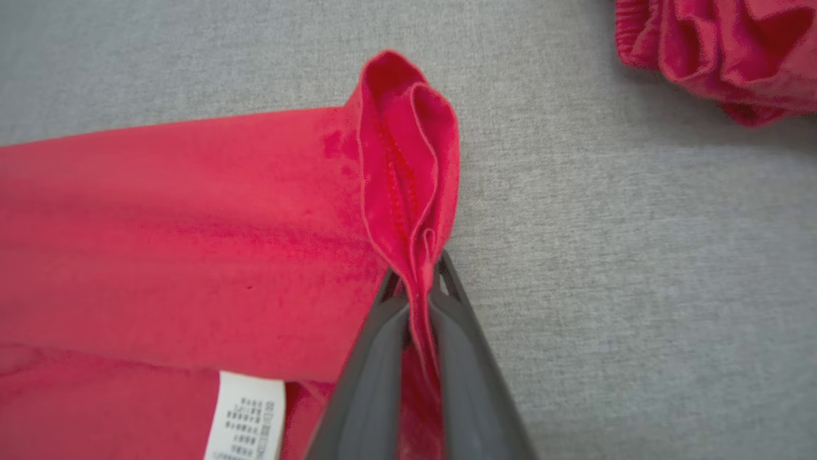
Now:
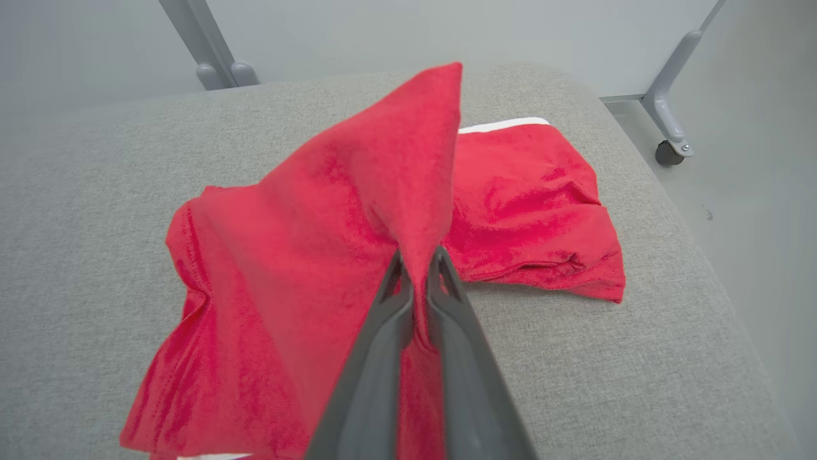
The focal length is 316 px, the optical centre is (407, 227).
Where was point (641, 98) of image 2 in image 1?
out of view
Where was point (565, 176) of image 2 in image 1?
out of view
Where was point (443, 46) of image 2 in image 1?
out of view
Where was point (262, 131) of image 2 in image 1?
out of view
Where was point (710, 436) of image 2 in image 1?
out of view
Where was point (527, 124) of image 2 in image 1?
out of view
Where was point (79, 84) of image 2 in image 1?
out of view
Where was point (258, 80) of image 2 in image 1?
out of view
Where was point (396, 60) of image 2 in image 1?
out of view
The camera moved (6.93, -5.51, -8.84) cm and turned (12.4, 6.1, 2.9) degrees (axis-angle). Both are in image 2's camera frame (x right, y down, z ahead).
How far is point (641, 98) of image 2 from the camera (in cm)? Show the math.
Match in image 1: out of view, so can't triangulate
Depth ≈ 79.4 cm
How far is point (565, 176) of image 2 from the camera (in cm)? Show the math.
Match in image 1: out of view, so can't triangulate
Depth ≈ 23.5 cm
